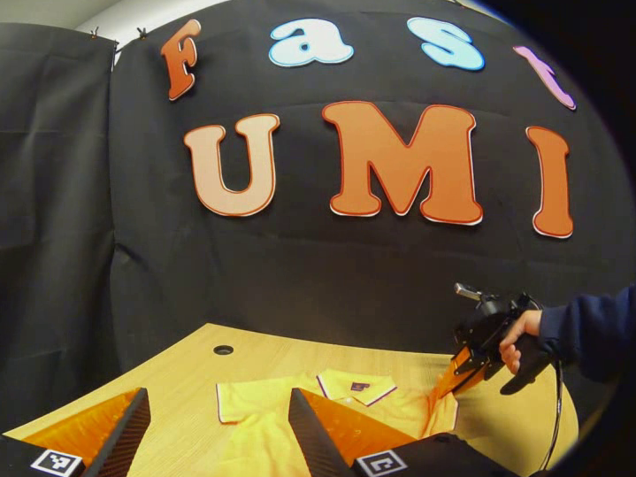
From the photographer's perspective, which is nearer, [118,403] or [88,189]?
[118,403]

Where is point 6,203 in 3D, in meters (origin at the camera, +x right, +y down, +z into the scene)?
(-0.700, -0.133, 0.354)

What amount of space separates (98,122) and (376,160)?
2.674ft

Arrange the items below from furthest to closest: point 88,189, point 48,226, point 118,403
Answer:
point 88,189, point 48,226, point 118,403

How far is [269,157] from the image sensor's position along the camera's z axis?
0.603 metres

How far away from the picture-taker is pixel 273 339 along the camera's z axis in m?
0.671

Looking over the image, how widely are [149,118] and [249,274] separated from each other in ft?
1.992

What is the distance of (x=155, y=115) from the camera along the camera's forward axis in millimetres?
663

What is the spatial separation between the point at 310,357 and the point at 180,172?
61.8cm

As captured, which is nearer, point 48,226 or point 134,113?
point 48,226

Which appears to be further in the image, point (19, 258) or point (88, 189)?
point (88, 189)

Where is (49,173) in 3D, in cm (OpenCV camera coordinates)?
(-66.8, -23.5, 47.6)

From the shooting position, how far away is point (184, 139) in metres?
0.649

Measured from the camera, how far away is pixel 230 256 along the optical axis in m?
0.651

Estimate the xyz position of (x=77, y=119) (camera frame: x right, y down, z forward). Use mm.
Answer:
(-655, -449, 549)

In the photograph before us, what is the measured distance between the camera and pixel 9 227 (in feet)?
1.189

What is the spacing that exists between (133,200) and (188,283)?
0.331m

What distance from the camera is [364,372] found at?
54.0 cm

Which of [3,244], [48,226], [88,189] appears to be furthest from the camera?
[88,189]

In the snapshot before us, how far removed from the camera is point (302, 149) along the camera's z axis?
1.926 ft

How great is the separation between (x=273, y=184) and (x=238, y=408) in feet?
1.707

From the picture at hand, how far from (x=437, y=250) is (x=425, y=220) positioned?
0.069m

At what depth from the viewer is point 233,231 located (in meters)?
0.643
